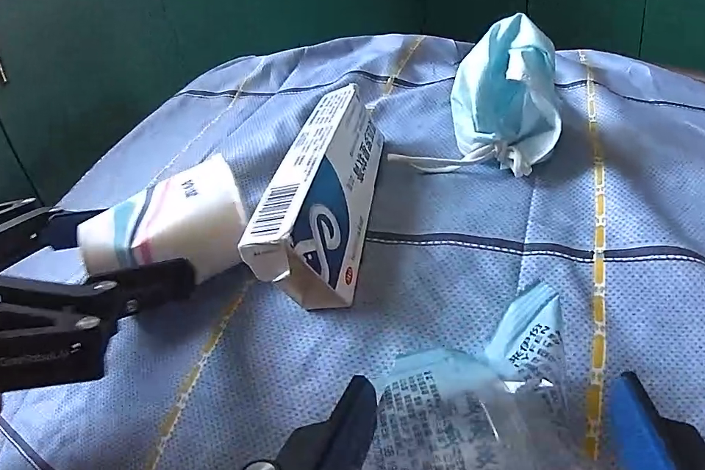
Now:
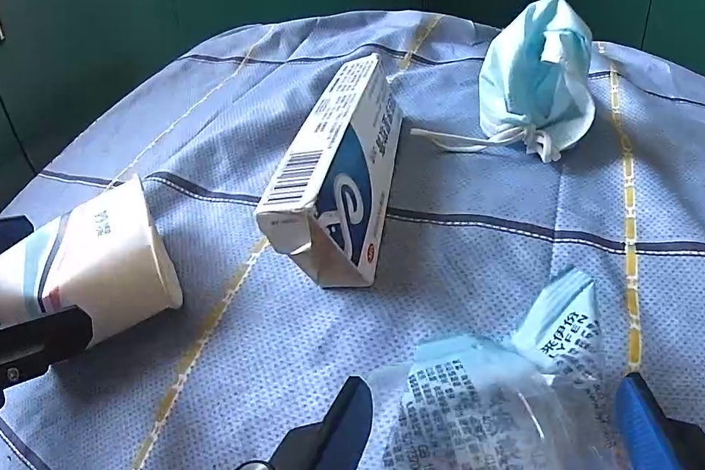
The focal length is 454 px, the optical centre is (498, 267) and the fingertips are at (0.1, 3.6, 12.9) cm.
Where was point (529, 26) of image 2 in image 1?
[494, 46]
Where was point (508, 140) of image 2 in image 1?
[481, 158]
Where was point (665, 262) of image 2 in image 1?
[633, 267]
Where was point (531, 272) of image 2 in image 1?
[499, 286]
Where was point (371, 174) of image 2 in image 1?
[348, 201]
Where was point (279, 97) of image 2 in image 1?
[269, 129]
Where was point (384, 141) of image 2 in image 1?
[362, 168]
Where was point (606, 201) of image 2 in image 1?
[577, 211]
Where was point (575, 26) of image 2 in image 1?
[538, 41]
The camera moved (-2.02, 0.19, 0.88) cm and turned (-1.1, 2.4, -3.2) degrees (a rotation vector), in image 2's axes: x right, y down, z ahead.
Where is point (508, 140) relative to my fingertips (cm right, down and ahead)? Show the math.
In image 1: (481, 158)
Lens distortion: small
Without the rotation = (481, 158) rotated by (1.1, -2.4, 3.2) degrees = (468, 147)
Disparity in x = 468 − 508 = -40 px
Pixels from centre = 468 − 498 = -30 px
Depth = (focal length × move right − pixels from centre × move ahead) / disparity = (454 × (-2.02) − (-30) × 0.88) / (-40) = (-917.08 − (-26.4)) / (-40) = -890.68 / (-40) = 22.3 cm
Right of the camera ≈ 0.5 cm
Down from the camera ≈ -6.4 cm
Offset = (right, down, depth) − fingertips = (0.5, -6.4, 22.3) − (0.1, 3.6, 12.9) = (0.4, -10.0, 9.4) cm
Is that point where the fingertips would close? no
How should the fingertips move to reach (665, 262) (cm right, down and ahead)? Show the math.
In image 1: (633, 267)
Lens distortion: too large to triangulate
Depth ≈ 18.1 cm
Right of the camera ≈ 7.0 cm
Down from the camera ≈ -0.2 cm
Offset = (right, down, depth) − fingertips = (7.0, -0.2, 18.1) − (0.1, 3.6, 12.9) = (6.9, -3.8, 5.2) cm
Is that point where the fingertips would close? no
